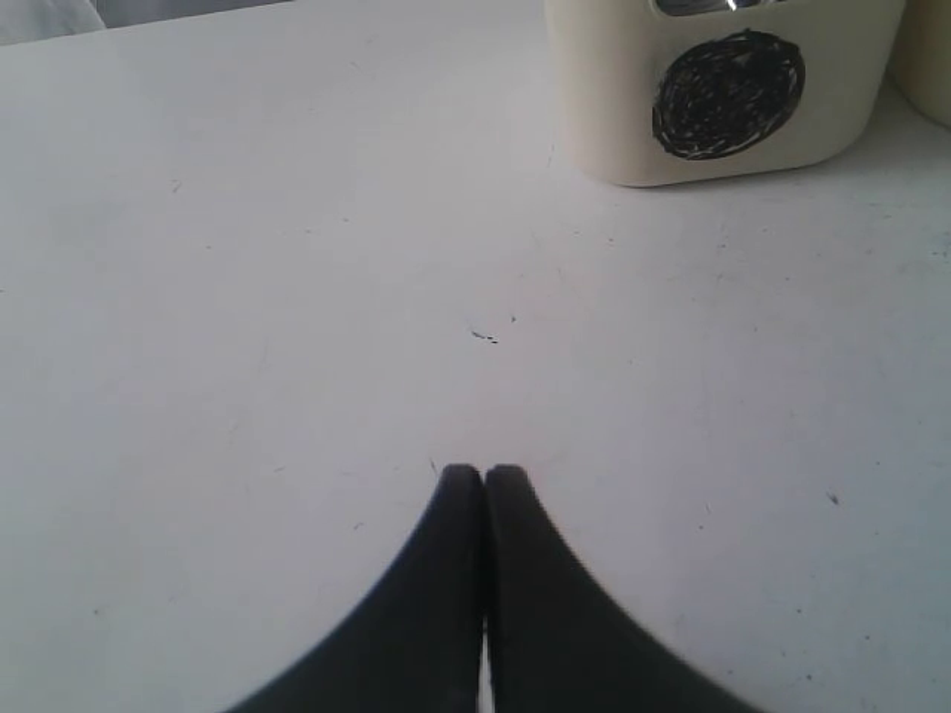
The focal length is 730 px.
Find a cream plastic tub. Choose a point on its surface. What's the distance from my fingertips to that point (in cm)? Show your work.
Where the fingertips would meet: at (483, 518), depth ≈ 12.0 cm
Cream plastic tub: at (767, 88), depth ≈ 32.7 cm
Forward = object depth − fingertip depth = 32.7 − 12.0 = 20.7 cm
Right of the fingertips ≈ 12.9 cm
Down from the fingertips ≈ -13.6 cm
Distance = √(forward² + right² + down²) = √(20.7² + 12.9² + (-13.6)²) = 27.9 cm
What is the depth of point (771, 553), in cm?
23.2
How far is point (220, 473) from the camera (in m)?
0.287
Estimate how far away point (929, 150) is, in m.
0.364
